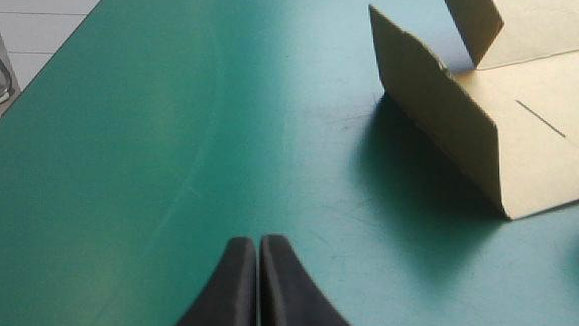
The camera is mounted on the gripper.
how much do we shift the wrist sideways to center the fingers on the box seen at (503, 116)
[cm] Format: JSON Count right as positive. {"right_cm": 22.9}
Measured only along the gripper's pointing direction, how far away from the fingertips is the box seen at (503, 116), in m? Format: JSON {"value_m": 0.330}
